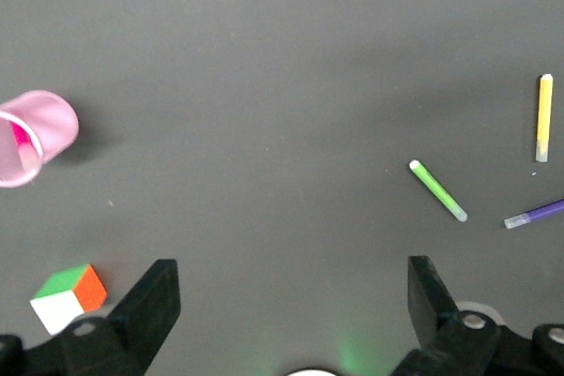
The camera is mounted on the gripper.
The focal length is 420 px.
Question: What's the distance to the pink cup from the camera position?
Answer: 46.8cm

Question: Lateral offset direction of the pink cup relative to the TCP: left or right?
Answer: left

